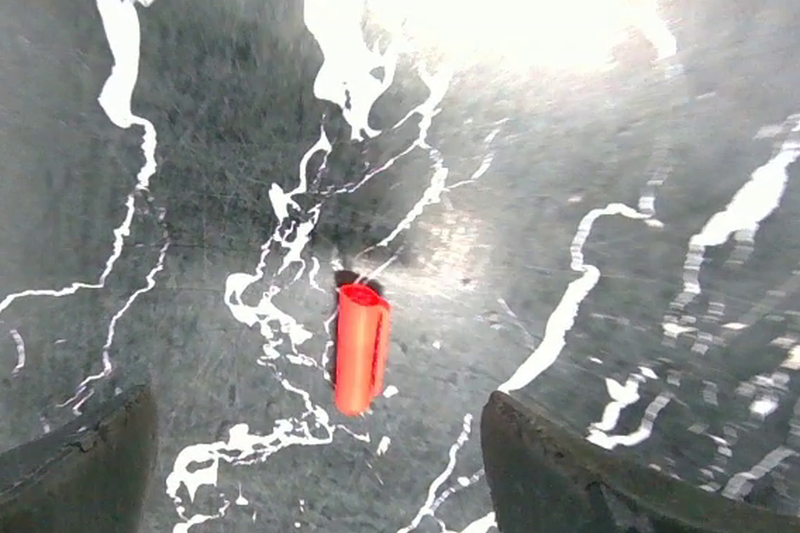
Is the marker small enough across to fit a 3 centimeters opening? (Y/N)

Y.

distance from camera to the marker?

Roughly 18 centimeters.

